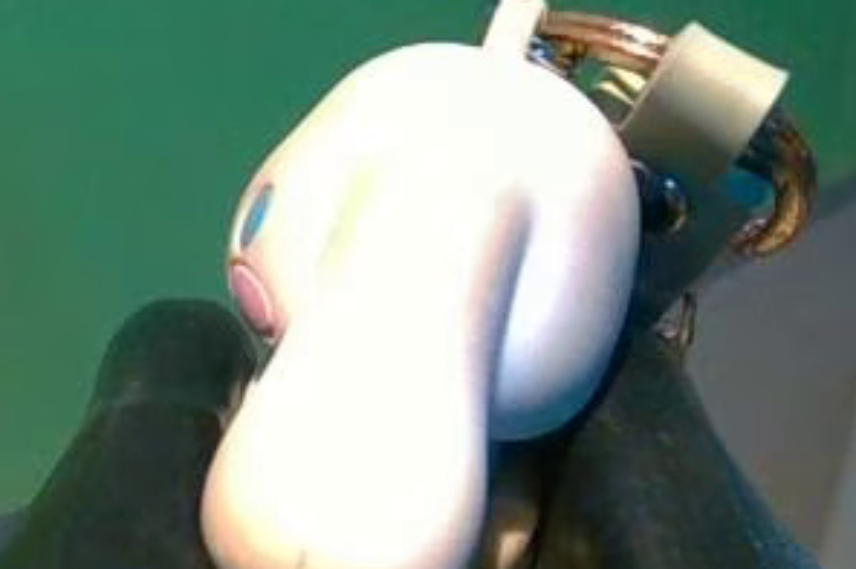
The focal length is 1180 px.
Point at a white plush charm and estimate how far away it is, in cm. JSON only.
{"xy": [426, 330], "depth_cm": 6.8}
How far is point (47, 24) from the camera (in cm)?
36.1
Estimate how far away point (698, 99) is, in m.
0.086
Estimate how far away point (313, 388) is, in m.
0.068
